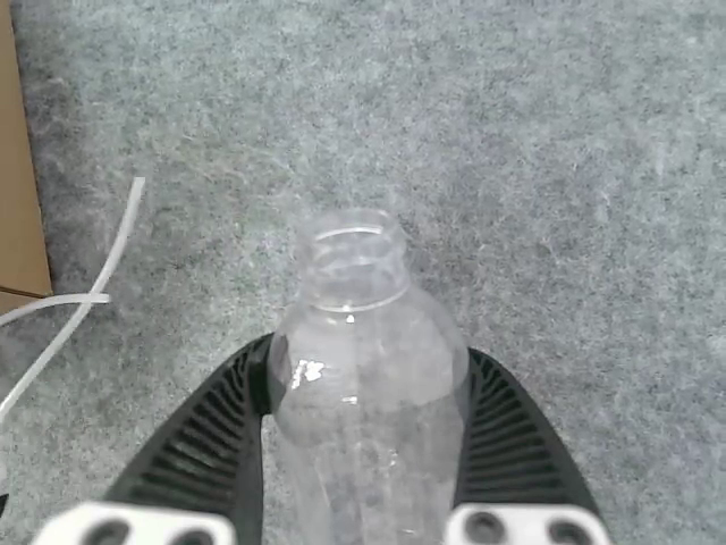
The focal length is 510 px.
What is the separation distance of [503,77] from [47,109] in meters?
0.213

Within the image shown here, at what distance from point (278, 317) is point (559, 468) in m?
0.148

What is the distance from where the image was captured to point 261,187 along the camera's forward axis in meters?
0.227

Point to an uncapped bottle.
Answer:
(363, 375)

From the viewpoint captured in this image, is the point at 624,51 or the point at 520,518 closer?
the point at 520,518

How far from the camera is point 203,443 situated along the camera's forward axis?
0.094m

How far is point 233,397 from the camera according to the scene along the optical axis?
109 mm

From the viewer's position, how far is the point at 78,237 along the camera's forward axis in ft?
0.743

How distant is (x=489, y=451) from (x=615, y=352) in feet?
0.443

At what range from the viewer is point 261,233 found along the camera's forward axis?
0.731 ft

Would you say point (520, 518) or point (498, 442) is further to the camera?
point (498, 442)

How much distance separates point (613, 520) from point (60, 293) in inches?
9.54

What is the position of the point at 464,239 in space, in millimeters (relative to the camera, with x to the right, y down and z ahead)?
(39, -15, 218)

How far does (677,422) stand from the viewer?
0.200m

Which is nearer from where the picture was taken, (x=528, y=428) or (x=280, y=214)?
(x=528, y=428)

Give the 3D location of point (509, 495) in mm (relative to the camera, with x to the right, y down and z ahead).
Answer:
(22, 36, 84)

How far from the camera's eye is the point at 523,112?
22.9 centimetres

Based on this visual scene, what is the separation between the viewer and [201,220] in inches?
8.87
